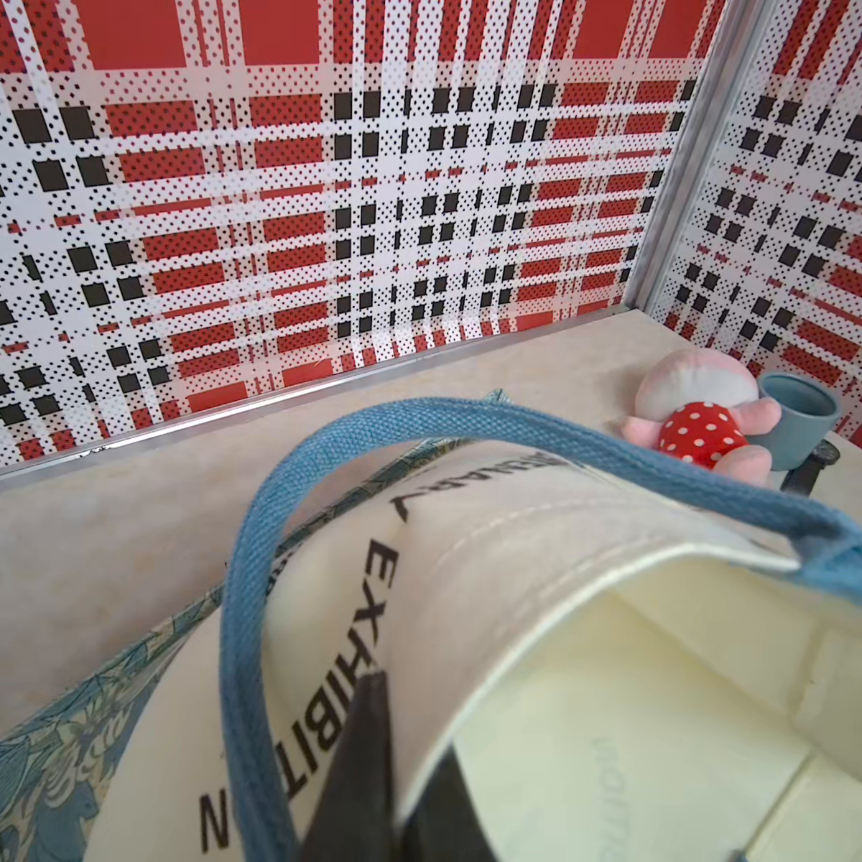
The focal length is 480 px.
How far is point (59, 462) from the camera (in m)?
0.500
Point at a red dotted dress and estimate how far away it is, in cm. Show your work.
Position in the image: (702, 435)
Endpoints: (679, 409), (715, 462)
Apparent size = sqrt((715 - 679)**2 + (462 - 409)**2) = 64 px
Real size ~ 5.9 cm
Distance = focal length * real size / apparent size = 480 * 5.9 / 64 = 44.2 cm
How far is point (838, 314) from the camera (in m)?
0.590
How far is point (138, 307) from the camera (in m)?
0.493
